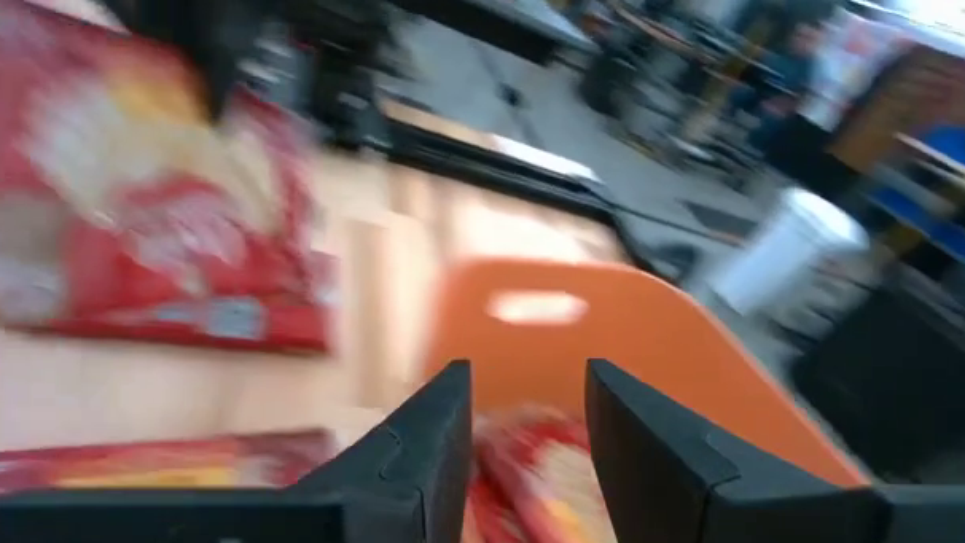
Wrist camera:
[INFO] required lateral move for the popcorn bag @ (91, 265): left
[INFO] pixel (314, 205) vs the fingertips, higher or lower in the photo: higher
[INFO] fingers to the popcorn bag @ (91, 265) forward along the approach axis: 15.0 centimeters
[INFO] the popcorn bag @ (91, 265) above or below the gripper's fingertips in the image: above
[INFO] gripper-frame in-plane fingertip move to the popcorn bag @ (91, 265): 21.1 centimeters left and 2.4 centimeters down
